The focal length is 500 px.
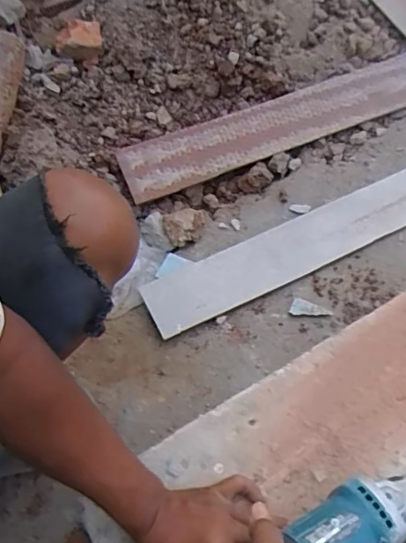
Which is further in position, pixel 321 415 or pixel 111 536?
pixel 321 415

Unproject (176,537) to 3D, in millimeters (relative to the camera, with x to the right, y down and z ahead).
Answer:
(-24, 241, 451)

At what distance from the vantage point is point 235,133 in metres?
0.873

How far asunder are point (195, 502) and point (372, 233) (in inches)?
20.06

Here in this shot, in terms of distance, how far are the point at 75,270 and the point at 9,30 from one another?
1.978ft

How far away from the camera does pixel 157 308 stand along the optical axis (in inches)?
28.92

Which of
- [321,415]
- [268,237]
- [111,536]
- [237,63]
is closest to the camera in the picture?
[111,536]

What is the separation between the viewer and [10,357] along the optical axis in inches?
14.23

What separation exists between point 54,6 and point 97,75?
5.79 inches

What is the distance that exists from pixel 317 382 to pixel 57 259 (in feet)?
1.110

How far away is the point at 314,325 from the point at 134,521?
38.9 cm

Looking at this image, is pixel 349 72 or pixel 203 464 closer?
pixel 203 464

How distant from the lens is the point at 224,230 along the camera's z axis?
83.4cm

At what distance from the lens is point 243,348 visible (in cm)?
71.9

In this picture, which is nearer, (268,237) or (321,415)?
(321,415)

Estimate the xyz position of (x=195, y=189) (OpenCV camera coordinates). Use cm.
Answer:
(-1.2, -14.2, 86.7)

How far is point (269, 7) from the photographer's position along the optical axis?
0.981 meters

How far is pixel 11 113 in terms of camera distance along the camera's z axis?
0.769m

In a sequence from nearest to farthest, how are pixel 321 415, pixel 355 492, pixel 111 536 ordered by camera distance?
pixel 355 492 < pixel 111 536 < pixel 321 415

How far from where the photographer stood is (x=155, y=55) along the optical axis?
89.4 centimetres

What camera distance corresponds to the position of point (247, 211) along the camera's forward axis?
85.3cm

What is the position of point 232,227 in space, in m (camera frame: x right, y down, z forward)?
(0.050, -0.073, 0.836)

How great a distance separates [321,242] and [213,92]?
346mm
